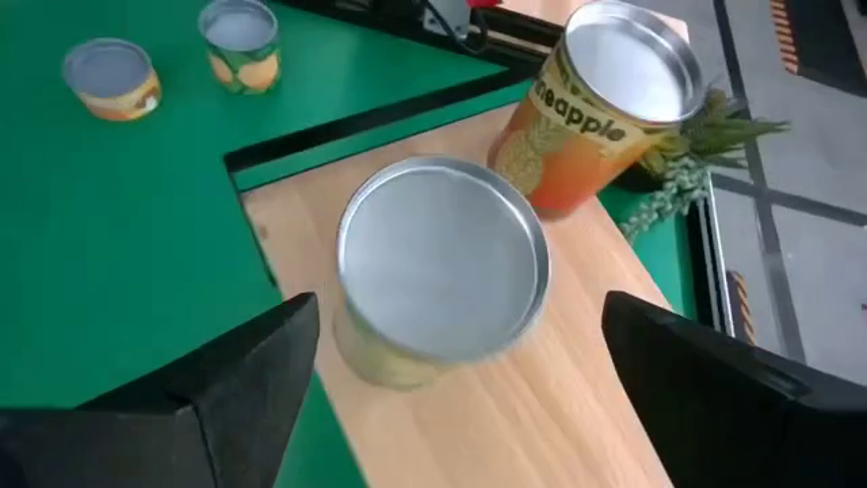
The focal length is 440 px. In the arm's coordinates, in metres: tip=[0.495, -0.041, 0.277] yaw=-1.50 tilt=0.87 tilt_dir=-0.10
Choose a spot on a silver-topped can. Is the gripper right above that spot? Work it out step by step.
Silver-topped can: at (440, 271)
Going straight down, the gripper lands at: (449, 351)
Gap right in the image ≈ -0.003 m
Gap up in the image ≈ 0.026 m
Image right, in the arm's axes = (cos(yaw), sin(yaw)) = (cos(-1.50), sin(-1.50)) = (0.071, -0.997)
Image up, in the arm's axes = (-sin(yaw), cos(yaw)) = (0.997, 0.071)
Move = gap right * image right + gap up * image up = -0.003 * (0.071, -0.997) + 0.026 * (0.997, 0.071) = (0.026, 0.005) m
Target = tip + move = (0.495, -0.041) + (0.026, 0.005) = (0.521, -0.036) m
Length of the move = sqrt(0.026^2 + 0.005^2) = 0.026 m
Lined up (within 0.02 m)? 0.026 >= 0.02, so no
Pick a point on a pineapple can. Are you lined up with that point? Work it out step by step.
Pineapple can: at (611, 94)
Going straight down, the gripper lands at: (449, 351)
Gap right in the image ≈ 0.066 m
Gap up in the image ≈ 0.108 m
Image right, in the arm's axes = (cos(yaw), sin(yaw)) = (cos(-1.50), sin(-1.50)) = (0.071, -0.997)
Image up, in the arm's axes = (-sin(yaw), cos(yaw)) = (0.997, 0.071)
Move = gap right * image right + gap up * image up = 0.066 * (0.071, -0.997) + 0.108 * (0.997, 0.071) = (0.112, -0.058) m
Target = tip + move = (0.495, -0.041) + (0.112, -0.058) = (0.607, -0.099) m
Length of the move = sqrt(0.112^2 + (-0.058)^2) = 0.126 m
Lined up (within 0.02 m)? 0.126 >= 0.02, so no
